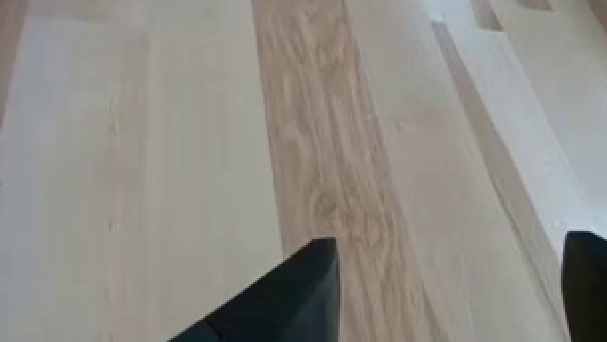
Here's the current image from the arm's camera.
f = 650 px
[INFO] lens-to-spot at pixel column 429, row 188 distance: 25.3 centimetres.
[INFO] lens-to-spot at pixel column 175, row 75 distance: 26.1 centimetres.
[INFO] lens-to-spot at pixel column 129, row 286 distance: 20.1 centimetres.
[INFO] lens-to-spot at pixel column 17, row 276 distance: 19.6 centimetres.
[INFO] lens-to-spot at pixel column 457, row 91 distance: 29.5 centimetres.
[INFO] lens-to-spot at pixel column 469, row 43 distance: 32.3 centimetres.
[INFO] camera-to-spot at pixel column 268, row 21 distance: 29.5 centimetres.
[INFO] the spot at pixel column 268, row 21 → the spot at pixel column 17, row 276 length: 15.3 centimetres.
